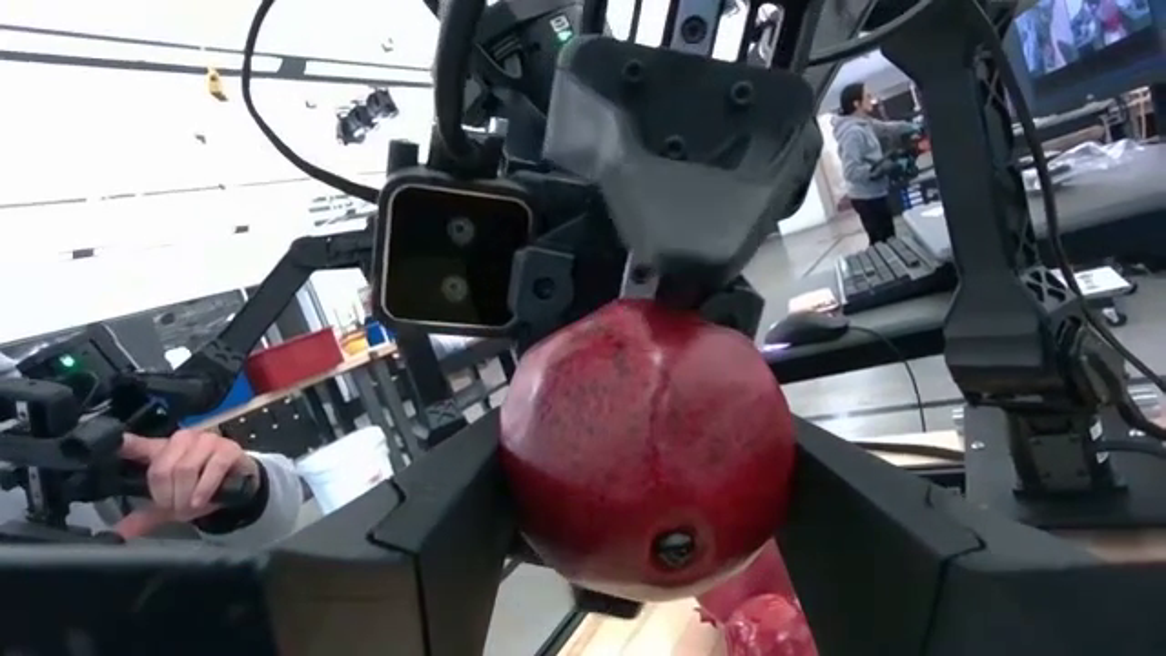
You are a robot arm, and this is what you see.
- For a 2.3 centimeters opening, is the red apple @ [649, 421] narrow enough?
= no
